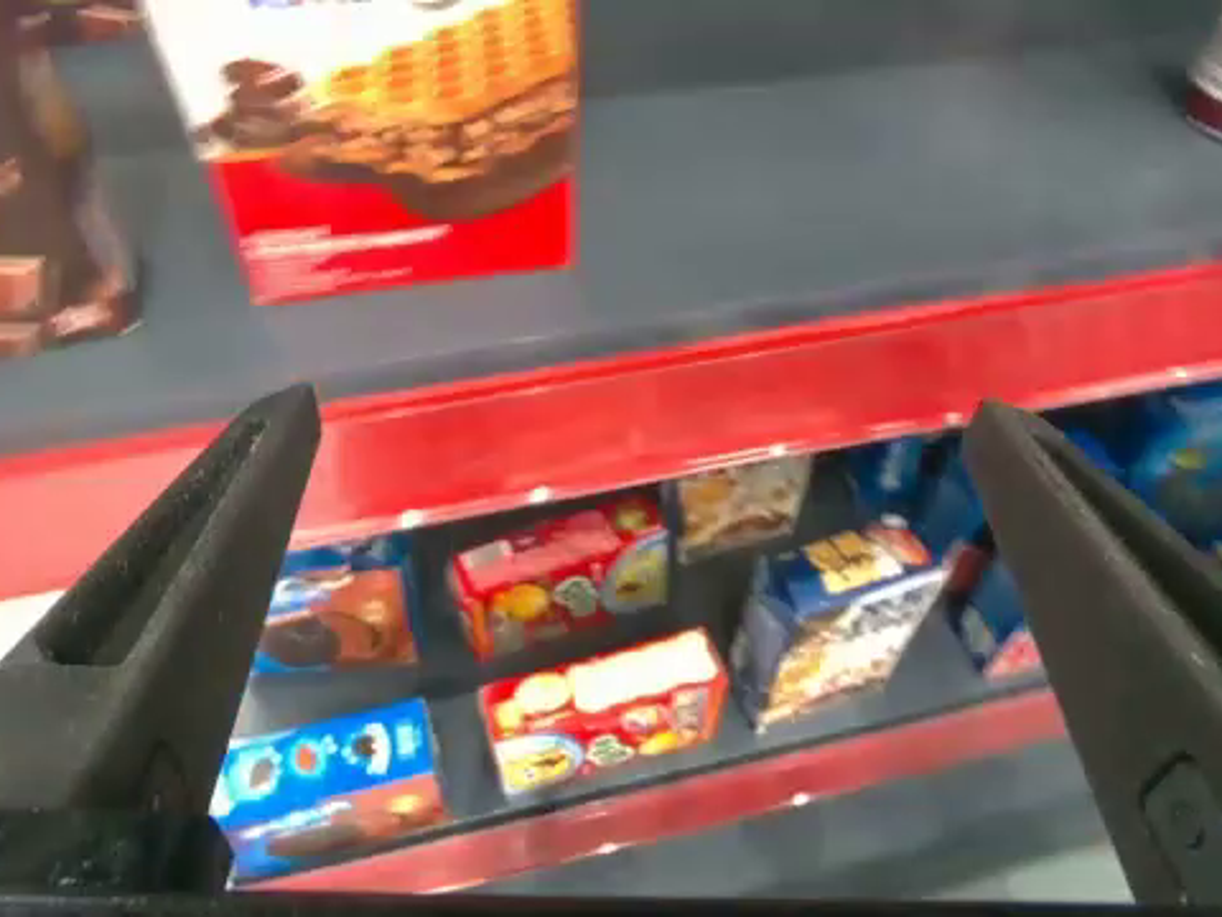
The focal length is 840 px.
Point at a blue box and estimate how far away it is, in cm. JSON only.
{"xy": [329, 785], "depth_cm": 47.4}
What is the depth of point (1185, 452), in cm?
51.2
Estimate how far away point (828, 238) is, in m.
0.27
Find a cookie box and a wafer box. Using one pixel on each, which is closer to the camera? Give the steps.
Cookie box: at (617, 709), depth ≈ 50.5 cm
Wafer box: at (380, 110), depth ≈ 21.3 cm
Depths: 21.3 < 50.5
Closer to the camera: wafer box
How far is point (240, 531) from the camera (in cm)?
9.8
